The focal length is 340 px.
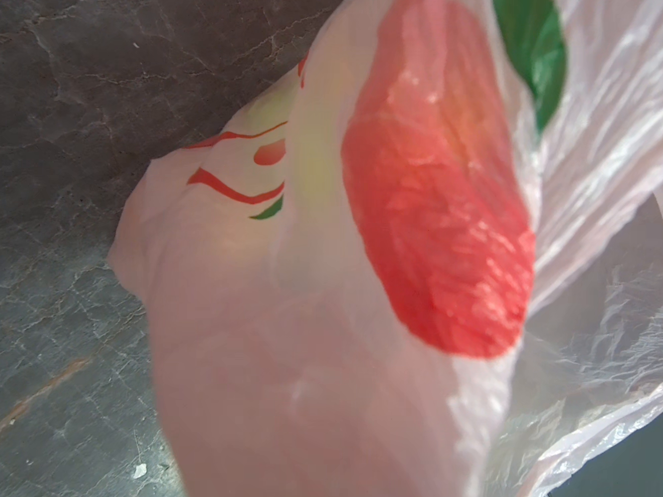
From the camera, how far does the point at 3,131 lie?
8.96 inches

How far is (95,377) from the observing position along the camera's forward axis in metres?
0.242

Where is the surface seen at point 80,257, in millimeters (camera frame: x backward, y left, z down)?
(-239, 152, 4)

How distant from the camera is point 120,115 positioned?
24.2 centimetres

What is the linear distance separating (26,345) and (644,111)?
0.301 m

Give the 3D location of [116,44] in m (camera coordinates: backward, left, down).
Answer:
(-0.240, 0.137, -0.124)

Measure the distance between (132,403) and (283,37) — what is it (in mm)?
264

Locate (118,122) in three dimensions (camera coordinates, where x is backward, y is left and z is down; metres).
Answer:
(-0.242, 0.135, -0.077)

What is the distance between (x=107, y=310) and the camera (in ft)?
0.798

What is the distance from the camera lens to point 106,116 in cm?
24.0

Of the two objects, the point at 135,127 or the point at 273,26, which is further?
the point at 273,26

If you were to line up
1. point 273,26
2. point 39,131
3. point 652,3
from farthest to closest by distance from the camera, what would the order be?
1. point 273,26
2. point 39,131
3. point 652,3

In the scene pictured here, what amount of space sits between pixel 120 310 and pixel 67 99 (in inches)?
5.00

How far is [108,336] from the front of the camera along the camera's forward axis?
244mm

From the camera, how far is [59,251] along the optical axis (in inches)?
9.28

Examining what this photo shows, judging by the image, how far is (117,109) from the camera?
0.792 ft

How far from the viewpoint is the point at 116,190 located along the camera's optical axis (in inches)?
9.54

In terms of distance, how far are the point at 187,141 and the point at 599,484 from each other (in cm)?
55.1

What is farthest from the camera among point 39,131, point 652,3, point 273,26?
point 273,26

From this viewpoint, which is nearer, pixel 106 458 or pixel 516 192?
pixel 516 192

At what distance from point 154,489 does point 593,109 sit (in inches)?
12.11

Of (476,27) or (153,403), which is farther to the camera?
(153,403)

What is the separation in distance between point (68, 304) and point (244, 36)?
0.668 ft
